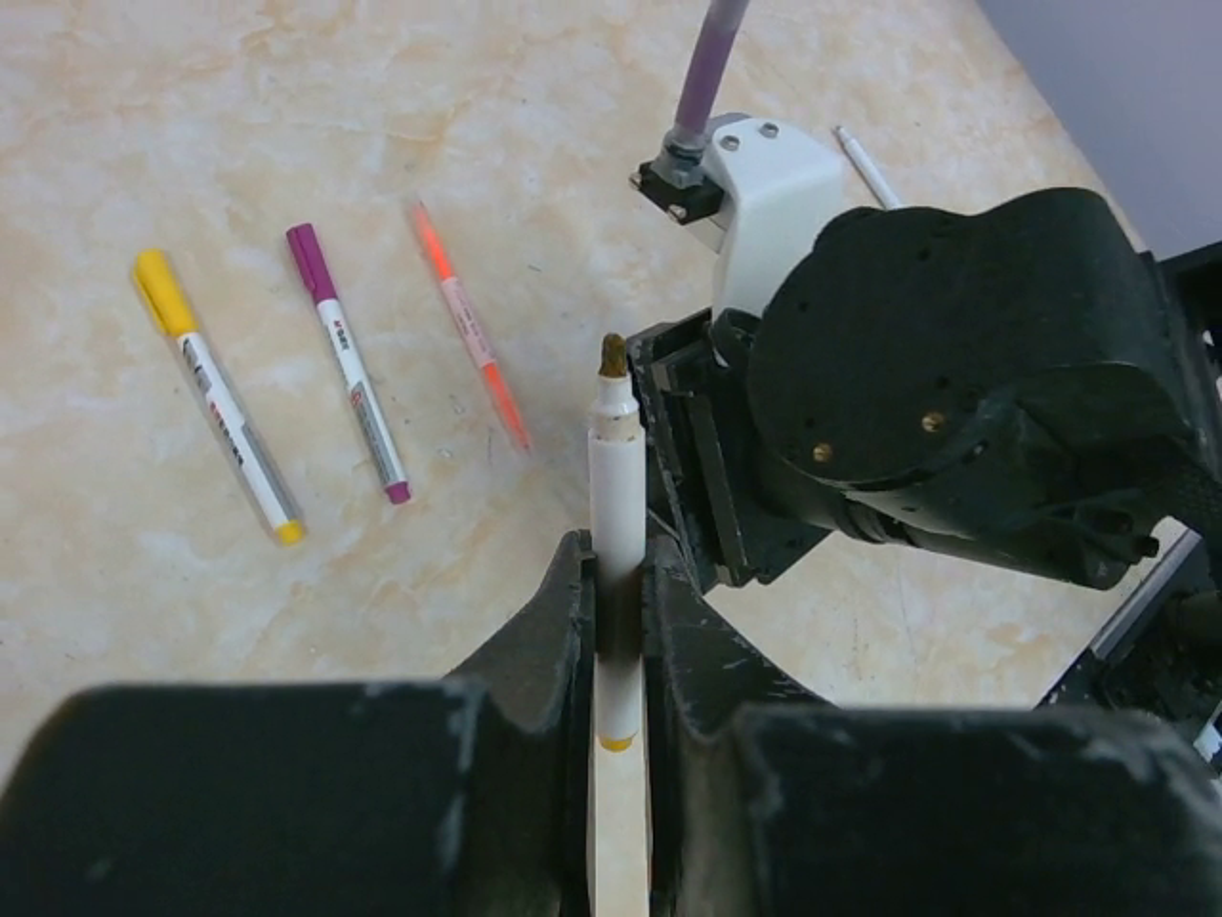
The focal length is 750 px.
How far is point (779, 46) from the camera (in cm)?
52.9
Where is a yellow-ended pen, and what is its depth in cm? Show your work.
Position in the image: (159, 287)
Opposite edges: (141, 252), (293, 543)
Span in pixels = sqrt((293 - 141)**2 + (543 - 252)**2) = 328 px
True span ~ 14.2 cm
Depth = focal length * true span / span in pixels = 750 * 14.2 / 328 = 32.5 cm
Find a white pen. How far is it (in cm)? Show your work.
Position in the image: (302, 243)
Opposite edges: (297, 226), (401, 503)
Span in pixels = sqrt((401 - 297)**2 + (503 - 226)**2) = 296 px
True span ~ 13.9 cm
Depth = focal length * true span / span in pixels = 750 * 13.9 / 296 = 35.2 cm
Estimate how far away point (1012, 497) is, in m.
0.149
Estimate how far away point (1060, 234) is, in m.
0.120
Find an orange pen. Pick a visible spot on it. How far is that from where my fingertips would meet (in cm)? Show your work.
Where the fingertips would meet: pixel (625, 556), depth ~ 14.9 cm
Orange pen: pixel (451, 287), depth ~ 36.9 cm
Ahead = object depth - fingertip depth = 36.9 - 14.9 = 22.0 cm
Right of the fingertips ~ -8.5 cm
Down from the fingertips ~ -10.4 cm
Total distance = sqrt(ahead**2 + right**2 + down**2) = sqrt(22.0**2 + (-8.5)**2 + (-10.4)**2) = 25.8 cm
